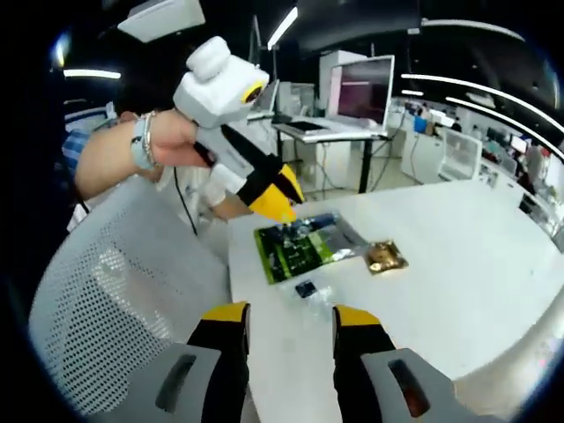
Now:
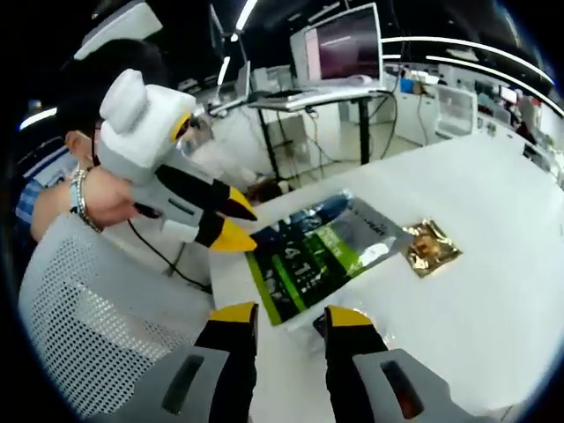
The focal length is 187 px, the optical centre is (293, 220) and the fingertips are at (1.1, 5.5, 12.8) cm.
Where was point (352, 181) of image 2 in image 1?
[344, 204]
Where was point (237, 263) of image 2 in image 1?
[248, 242]
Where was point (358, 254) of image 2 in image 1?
[332, 252]
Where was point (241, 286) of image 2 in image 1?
[250, 258]
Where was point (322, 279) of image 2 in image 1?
[306, 264]
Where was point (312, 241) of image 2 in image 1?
[303, 240]
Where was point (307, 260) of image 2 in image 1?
[298, 250]
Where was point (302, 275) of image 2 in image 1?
[293, 258]
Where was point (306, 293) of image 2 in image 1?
[293, 269]
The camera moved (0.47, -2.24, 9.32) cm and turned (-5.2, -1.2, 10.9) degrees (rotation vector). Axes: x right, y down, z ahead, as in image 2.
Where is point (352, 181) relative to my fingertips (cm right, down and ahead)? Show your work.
In image 1: (344, 204)
Lens distortion: small
Without the rotation = (344, 204) rotated by (5.2, 1.2, -10.9) degrees = (343, 177)
Shift in x = 343 - 352 = -9 px, too small to triangulate
Estimated depth ≈ 27.8 cm
Right of the camera ≈ 9.2 cm
Down from the camera ≈ -6.2 cm
Offset = (right, down, depth) - fingertips = (9.2, -6.2, 27.8) - (1.1, 5.5, 12.8) = (8.1, -11.7, 15.0) cm
Would closing now pinch that exact spot? no
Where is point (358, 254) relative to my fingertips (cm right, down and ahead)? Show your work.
In image 1: (332, 252)
Lens distortion: small
Without the rotation = (332, 252) rotated by (5.2, 1.2, -10.9) degrees = (339, 227)
Shift in y = 227 - 254 = -27 px
Pixels from centre = 227 - 220 = 7 px
Depth = (focal length * move down - pixels from centre * move ahead) / shift = (187 * (-2.24) - 7 * 9.32) / (-27) = (-418.88 - 65.24) / (-27) = -484.12 / (-27) = 17.9 cm
Right of the camera ≈ 6.6 cm
Down from the camera ≈ 3.4 cm
Offset = (right, down, depth) - fingertips = (6.6, 3.4, 17.9) - (1.1, 5.5, 12.8) = (5.5, -2.1, 5.1) cm
Would closing now pinch that exact spot? no
